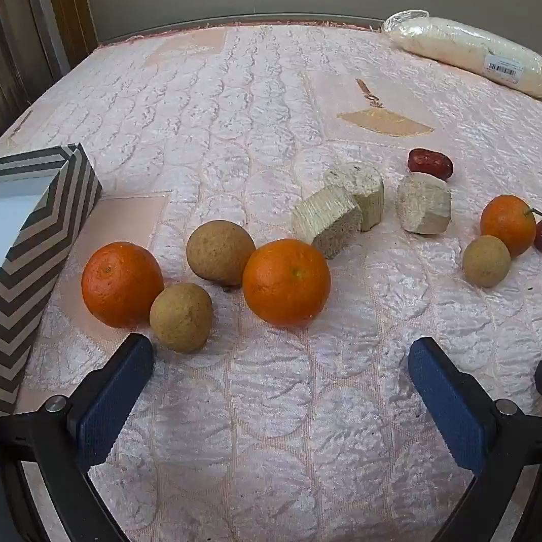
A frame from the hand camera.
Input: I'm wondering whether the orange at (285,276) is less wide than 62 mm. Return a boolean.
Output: True
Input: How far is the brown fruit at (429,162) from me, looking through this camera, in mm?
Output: 165 mm
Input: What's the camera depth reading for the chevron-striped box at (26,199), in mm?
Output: 168 mm
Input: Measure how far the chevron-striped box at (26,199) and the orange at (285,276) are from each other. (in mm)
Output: 201 mm
